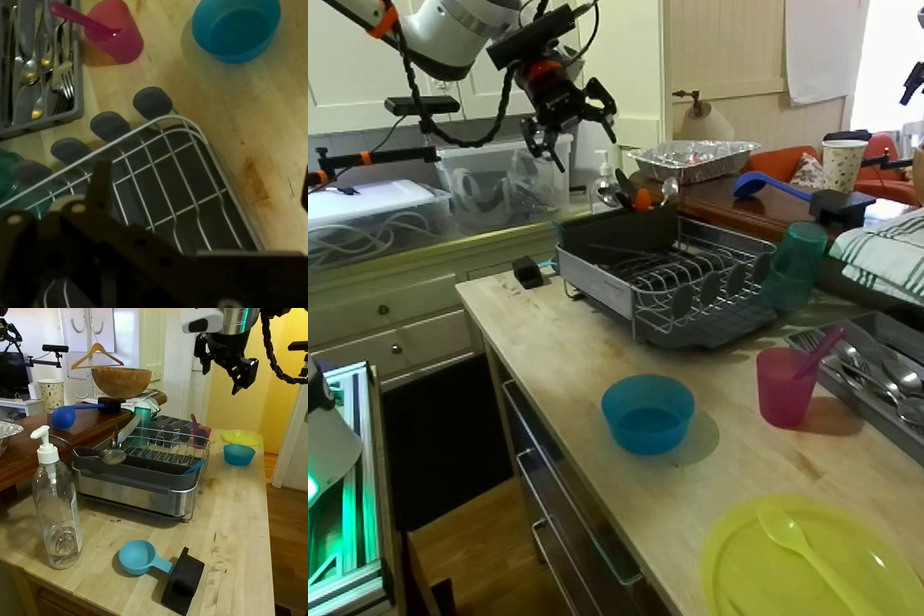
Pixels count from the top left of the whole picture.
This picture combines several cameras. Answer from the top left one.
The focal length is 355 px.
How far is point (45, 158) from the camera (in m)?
0.60
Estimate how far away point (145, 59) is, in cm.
58.2
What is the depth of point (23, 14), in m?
0.69
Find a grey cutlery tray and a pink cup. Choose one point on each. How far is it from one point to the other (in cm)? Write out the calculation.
Grey cutlery tray: at (35, 125), depth ≈ 58.0 cm
Pink cup: at (124, 51), depth ≈ 56.0 cm
Gap across the image ≈ 18.8 cm
Depth gap = 58.0 - 56.0 = 2.0 cm
Total distance = √(gap across the image² + depth gap²) = √(18.8² + 2.0²) = 18.9 cm
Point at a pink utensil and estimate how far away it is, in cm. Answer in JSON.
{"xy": [76, 17], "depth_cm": 52.8}
